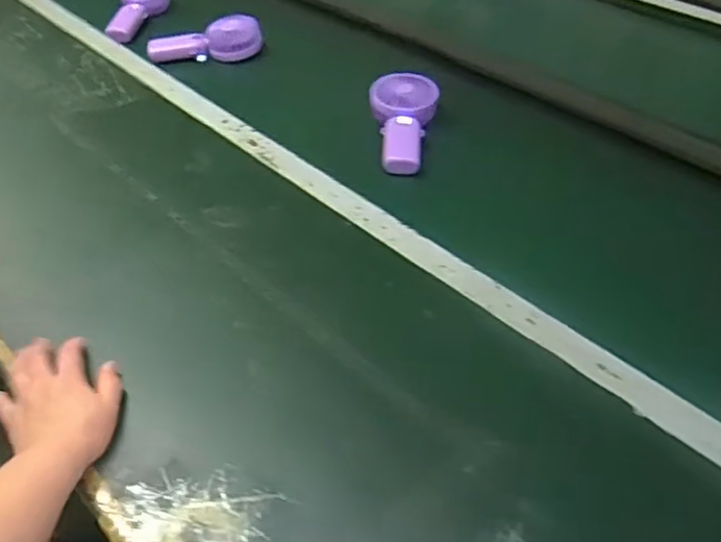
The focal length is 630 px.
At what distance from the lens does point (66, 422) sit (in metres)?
0.484

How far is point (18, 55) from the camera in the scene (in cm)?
99.5

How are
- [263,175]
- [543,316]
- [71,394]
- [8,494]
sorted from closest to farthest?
[8,494] → [71,394] → [543,316] → [263,175]

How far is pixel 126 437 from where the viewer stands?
52.9 centimetres

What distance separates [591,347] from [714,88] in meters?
0.673

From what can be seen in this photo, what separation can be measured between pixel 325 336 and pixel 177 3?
0.880m

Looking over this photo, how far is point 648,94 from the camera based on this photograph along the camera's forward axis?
1155 mm

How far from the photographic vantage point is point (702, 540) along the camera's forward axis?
1.749 feet

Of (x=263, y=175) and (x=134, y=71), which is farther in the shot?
(x=134, y=71)

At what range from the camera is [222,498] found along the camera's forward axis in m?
0.487

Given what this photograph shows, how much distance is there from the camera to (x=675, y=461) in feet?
1.841

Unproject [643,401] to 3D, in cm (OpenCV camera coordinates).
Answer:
(24.1, 11.4, 57.6)

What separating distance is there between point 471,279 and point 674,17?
70.4 cm

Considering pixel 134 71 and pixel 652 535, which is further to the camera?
pixel 134 71

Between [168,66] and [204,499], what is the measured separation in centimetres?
75.7

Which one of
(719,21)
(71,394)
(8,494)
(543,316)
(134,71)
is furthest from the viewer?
(719,21)

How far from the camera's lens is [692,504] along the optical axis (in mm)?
543

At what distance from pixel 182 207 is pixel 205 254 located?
0.089 metres

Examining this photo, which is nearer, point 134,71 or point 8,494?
point 8,494

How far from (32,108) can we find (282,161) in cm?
40.2

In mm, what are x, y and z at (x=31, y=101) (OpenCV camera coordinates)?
(-491, -253, 909)

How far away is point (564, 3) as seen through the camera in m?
1.213

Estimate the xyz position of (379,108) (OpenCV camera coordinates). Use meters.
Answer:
(0.023, -0.217, 0.871)
